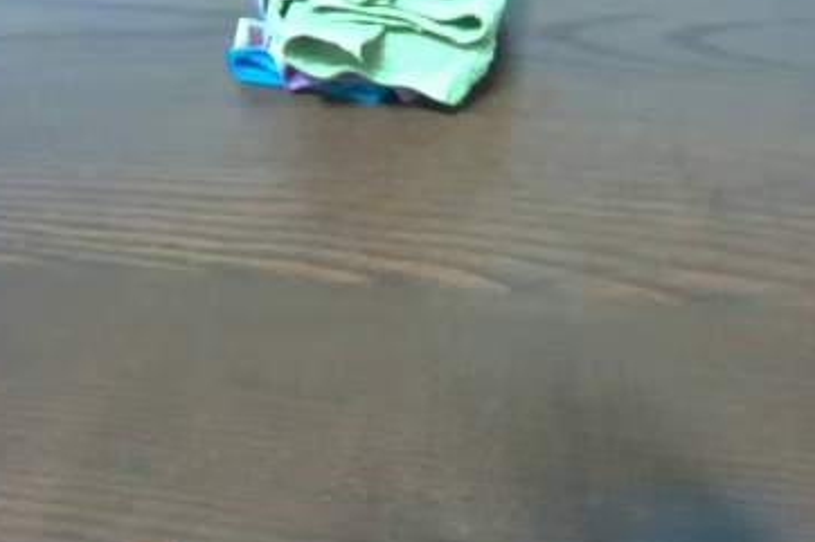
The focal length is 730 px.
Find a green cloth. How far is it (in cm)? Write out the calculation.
Location: (413, 41)
Opposite edges: (285, 63), (499, 12)
Apparent span = √((499 - 285)² + (63 - 12)²) = 220 px
Real span ≈ 12.0 cm
Distance from the camera = focal length × real span / apparent span = 730 × 12.0 / 220 = 39.8 cm
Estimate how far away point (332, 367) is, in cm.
29.2
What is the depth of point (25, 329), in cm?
30.6
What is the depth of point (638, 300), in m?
0.316
